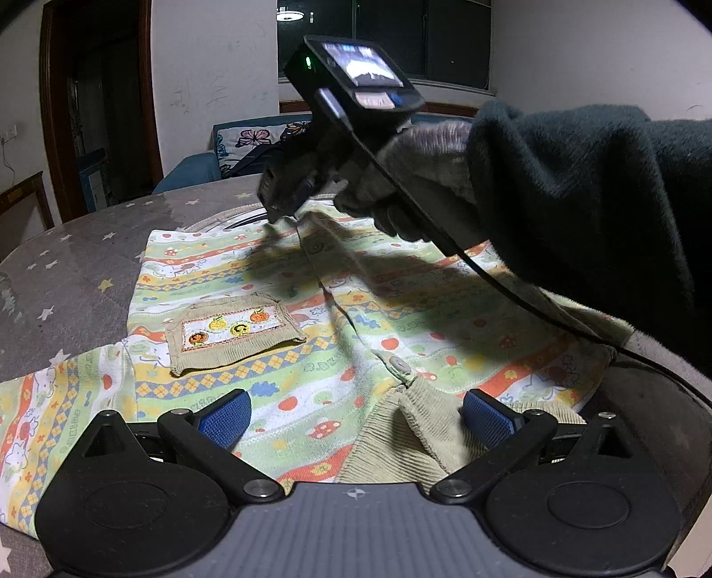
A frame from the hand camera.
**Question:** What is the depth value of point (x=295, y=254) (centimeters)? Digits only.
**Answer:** 28.9

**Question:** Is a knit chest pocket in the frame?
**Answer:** Yes

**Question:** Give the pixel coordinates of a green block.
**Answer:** Not found

